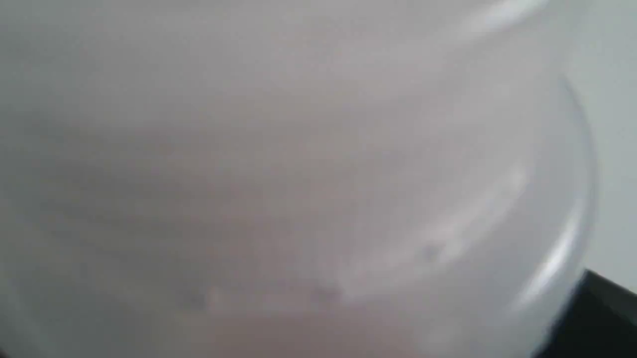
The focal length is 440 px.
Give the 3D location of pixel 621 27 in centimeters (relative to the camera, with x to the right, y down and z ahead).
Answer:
(20.1, -9.4, 29.6)

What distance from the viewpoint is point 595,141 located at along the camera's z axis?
23.8 centimetres

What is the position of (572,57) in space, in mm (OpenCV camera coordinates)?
(158, -69, 279)

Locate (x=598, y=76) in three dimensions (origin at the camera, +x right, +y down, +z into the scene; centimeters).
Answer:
(16.7, -5.5, 26.8)

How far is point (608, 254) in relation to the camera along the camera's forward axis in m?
0.196

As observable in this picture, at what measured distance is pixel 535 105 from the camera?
0.865 ft

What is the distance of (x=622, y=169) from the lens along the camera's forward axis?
0.225 meters

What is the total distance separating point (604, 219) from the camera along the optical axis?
0.207 meters

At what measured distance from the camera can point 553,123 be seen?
254mm

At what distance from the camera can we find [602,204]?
0.213 metres

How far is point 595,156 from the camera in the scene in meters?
0.233

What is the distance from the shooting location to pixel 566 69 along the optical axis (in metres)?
0.274

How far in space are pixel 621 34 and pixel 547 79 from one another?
71 mm
